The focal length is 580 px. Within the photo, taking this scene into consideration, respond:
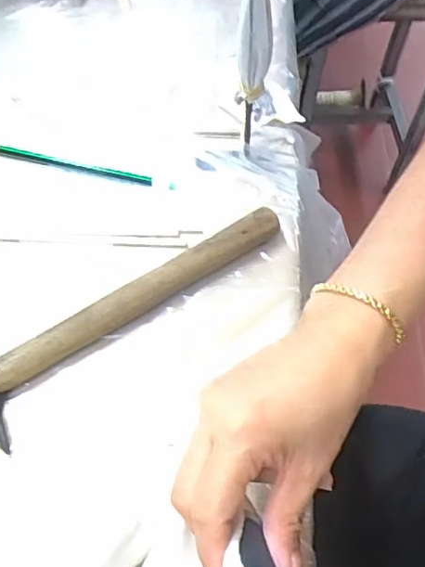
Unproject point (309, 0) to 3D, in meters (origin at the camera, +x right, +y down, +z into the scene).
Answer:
(0.150, -0.436, 0.913)

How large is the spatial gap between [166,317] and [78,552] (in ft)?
0.52

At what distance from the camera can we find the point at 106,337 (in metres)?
0.40

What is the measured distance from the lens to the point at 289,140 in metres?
0.50

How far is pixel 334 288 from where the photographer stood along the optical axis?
31.3cm

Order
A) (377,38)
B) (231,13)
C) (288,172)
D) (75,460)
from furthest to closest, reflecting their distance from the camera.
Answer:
(377,38) → (231,13) → (288,172) → (75,460)

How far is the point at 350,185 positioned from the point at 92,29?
1.04m

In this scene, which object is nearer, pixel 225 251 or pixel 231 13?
pixel 225 251

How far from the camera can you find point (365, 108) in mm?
1515

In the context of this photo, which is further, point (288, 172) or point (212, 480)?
point (288, 172)

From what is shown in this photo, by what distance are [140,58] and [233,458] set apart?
47.3 cm

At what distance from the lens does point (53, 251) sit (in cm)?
44.5

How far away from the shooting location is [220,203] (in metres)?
0.46

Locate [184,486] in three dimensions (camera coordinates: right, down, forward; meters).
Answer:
(-0.013, 0.094, 0.267)

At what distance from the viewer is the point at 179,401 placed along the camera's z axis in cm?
36.6

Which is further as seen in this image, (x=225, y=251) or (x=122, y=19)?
(x=122, y=19)

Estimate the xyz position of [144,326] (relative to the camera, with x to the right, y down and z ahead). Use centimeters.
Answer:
(-4.7, 3.0, 40.4)

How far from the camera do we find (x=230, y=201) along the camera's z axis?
0.46m

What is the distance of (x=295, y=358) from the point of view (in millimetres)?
290

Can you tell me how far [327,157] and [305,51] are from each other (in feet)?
1.74

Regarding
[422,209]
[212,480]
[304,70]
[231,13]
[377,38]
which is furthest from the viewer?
[377,38]

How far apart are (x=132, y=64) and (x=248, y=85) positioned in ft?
0.76

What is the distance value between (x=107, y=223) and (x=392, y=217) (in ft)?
0.73
